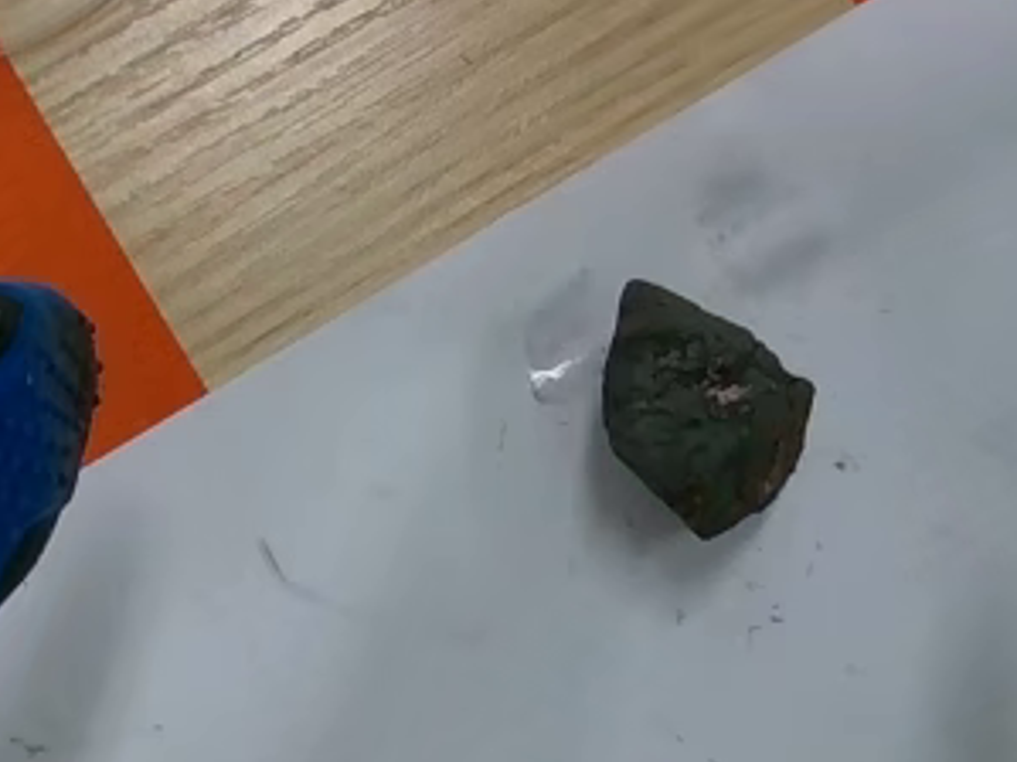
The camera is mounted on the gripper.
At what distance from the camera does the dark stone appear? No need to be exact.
0.14 meters
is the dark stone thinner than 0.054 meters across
yes
